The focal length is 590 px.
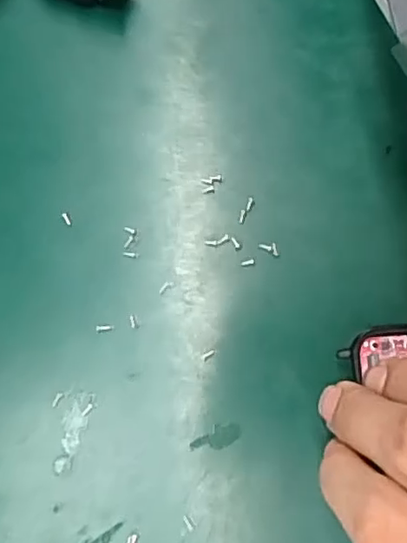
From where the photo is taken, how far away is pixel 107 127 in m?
0.22

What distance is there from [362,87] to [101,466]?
0.519 feet

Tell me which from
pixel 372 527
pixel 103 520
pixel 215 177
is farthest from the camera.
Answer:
pixel 215 177

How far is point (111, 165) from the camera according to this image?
0.696 ft

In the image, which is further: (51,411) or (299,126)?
(299,126)

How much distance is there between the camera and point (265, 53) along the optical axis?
0.726 ft

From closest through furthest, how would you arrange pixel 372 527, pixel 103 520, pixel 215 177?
pixel 372 527 < pixel 103 520 < pixel 215 177

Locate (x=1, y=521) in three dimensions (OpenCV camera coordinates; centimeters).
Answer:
(-5.8, 7.0, 18.2)

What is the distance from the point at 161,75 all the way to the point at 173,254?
0.238 feet

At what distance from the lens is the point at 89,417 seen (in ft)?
0.62

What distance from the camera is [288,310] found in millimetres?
194

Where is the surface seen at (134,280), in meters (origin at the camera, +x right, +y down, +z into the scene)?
(-0.023, 0.002, 0.199)

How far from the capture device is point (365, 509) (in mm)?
131

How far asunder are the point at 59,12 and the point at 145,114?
62 millimetres

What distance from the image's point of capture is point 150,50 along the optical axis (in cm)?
22.4

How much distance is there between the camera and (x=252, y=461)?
0.18 m

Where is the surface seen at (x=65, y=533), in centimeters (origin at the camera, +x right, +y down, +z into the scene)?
(-3.9, 7.3, 18.2)

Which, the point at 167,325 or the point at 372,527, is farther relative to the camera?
the point at 167,325

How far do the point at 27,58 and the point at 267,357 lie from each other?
0.495ft

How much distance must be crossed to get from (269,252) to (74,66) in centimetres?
10.9

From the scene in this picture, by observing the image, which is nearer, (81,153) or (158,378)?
(158,378)

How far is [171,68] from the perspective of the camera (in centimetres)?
22.1

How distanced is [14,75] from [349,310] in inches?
6.20
